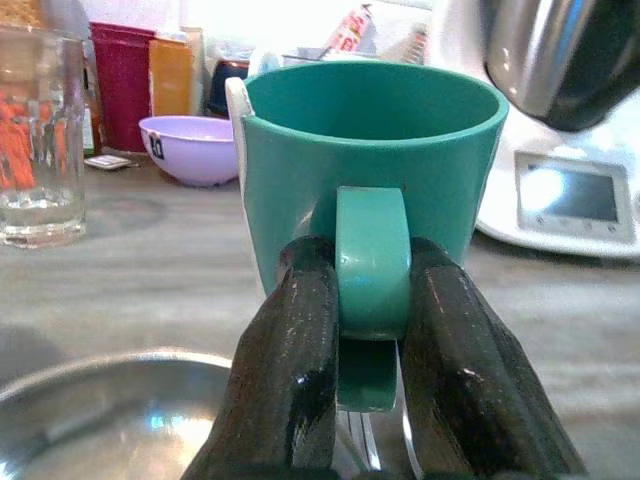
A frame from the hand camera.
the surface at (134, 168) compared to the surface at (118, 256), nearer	the surface at (118, 256)
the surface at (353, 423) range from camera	18.8cm
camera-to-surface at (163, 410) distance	16.8cm
